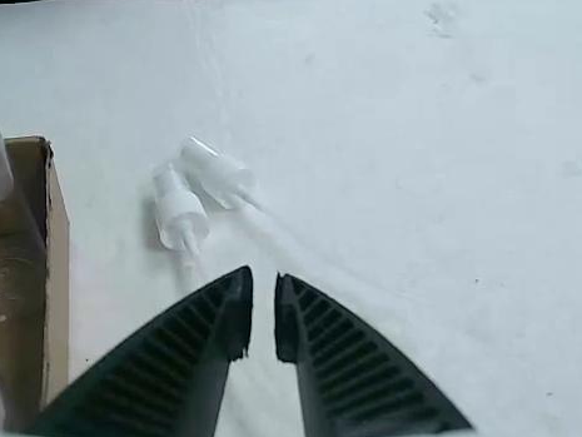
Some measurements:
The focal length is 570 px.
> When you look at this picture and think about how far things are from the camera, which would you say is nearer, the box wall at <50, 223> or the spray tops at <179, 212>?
The box wall
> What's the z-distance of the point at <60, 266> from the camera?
Approximately 247 millimeters
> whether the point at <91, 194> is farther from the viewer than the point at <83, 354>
Yes
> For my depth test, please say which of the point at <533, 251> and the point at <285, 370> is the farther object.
The point at <533, 251>
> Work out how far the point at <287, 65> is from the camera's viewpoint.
Approximately 408 millimeters
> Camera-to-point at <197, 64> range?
Approximately 402 millimeters
